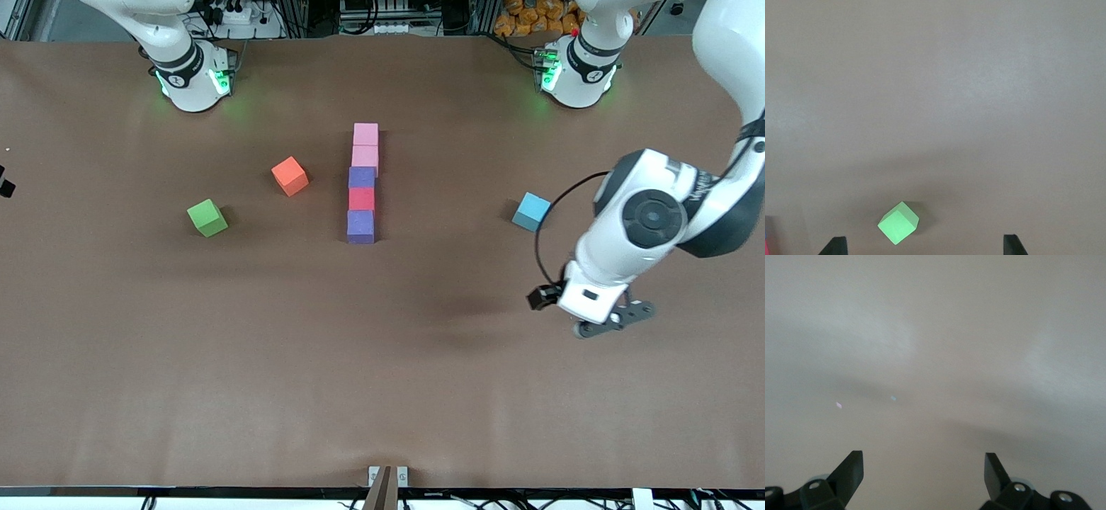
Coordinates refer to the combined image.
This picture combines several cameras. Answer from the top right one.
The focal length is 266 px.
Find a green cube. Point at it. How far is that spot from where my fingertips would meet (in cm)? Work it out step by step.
Where the fingertips would meet: at (926, 238), depth ≈ 16.4 cm
Green cube: at (898, 224), depth ≈ 56.7 cm
Ahead = object depth - fingertip depth = 56.7 - 16.4 = 40.3 cm
Right of the fingertips ≈ -8.8 cm
Down from the fingertips ≈ 11.6 cm
Straight-line distance = √(ahead² + right² + down²) = √(40.3² + (-8.8)² + 11.6²) = 42.8 cm
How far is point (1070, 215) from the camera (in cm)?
61.1
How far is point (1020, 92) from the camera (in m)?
0.584
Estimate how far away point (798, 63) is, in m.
0.599
